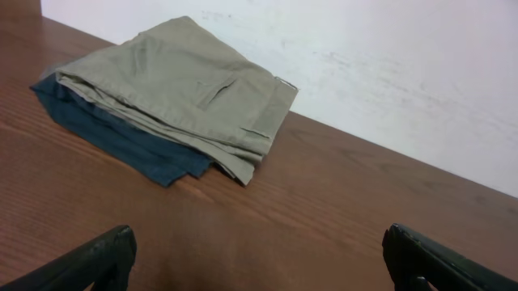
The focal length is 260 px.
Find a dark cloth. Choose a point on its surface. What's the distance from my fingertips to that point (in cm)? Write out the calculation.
Where the fingertips would meet: pixel (258, 239), depth ≈ 9.5 cm
Dark cloth: pixel (163, 158), depth ≈ 31.8 cm
Ahead = object depth − fingertip depth = 31.8 − 9.5 = 22.3 cm
Right of the fingertips ≈ -11.7 cm
Down from the fingertips ≈ -1.8 cm
Straight-line distance = √(ahead² + right² + down²) = √(22.3² + (-11.7)² + (-1.8)²) = 25.2 cm
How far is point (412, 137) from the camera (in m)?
0.594
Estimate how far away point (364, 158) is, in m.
0.535
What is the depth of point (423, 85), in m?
0.533
